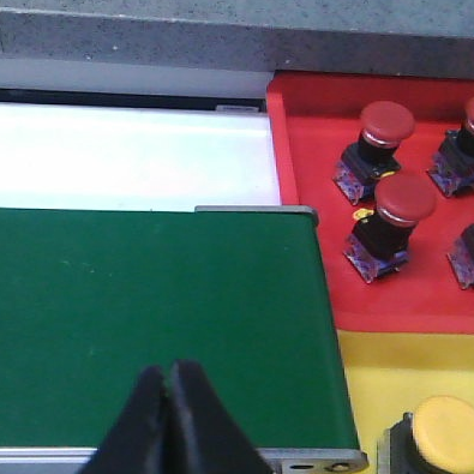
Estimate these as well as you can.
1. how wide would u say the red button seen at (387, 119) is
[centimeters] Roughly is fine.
About 4 cm across.
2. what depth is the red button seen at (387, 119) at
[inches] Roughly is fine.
Maybe 17 in.
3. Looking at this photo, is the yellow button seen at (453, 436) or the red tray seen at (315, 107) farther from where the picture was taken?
The red tray.
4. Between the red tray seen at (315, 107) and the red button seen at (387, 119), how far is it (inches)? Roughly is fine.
I get 4 in.
